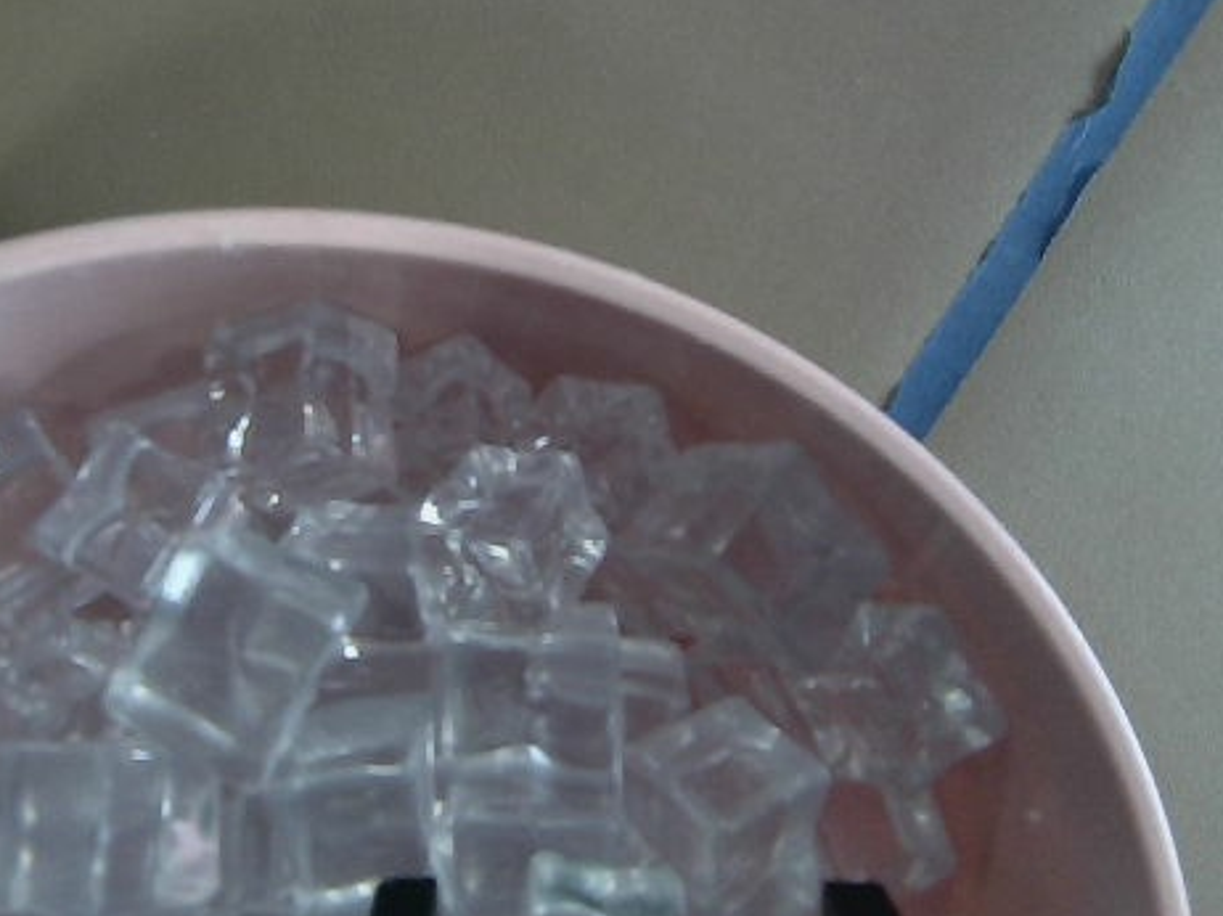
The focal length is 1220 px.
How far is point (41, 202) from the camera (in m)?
0.215
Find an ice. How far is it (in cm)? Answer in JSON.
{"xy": [512, 538], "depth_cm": 16.2}
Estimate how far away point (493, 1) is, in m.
0.218
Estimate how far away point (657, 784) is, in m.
0.164
